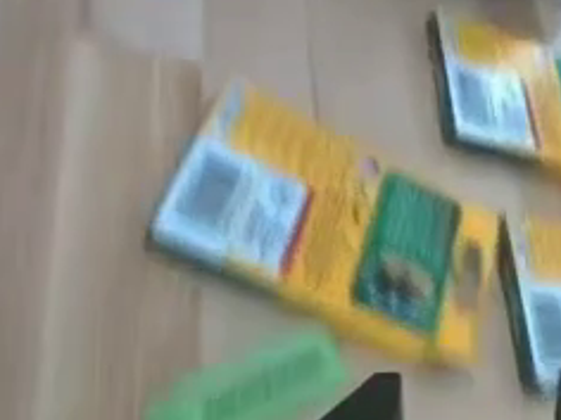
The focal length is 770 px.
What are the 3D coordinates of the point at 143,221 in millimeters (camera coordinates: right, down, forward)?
(-42, 4, 254)

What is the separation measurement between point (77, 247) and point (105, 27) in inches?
3.54

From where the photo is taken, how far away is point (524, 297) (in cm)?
27.7

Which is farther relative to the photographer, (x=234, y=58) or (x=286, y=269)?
(x=234, y=58)

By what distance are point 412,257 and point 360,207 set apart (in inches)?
1.01

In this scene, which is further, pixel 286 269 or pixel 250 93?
pixel 250 93

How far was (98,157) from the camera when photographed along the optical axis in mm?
260

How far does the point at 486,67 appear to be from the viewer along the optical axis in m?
0.341

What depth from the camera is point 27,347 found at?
22.1 centimetres

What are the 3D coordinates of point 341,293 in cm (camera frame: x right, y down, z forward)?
(2.0, 2.7, 25.2)

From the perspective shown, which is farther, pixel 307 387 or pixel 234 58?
pixel 234 58

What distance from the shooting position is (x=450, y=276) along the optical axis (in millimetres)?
272

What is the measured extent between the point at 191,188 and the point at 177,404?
0.069 meters

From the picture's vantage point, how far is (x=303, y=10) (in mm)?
331

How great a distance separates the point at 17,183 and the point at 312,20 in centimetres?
14.3

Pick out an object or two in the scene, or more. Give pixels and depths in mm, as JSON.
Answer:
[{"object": "short green stick", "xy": [246, 402], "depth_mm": 232}]

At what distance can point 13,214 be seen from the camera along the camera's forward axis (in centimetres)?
24.1

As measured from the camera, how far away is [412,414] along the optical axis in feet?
0.813
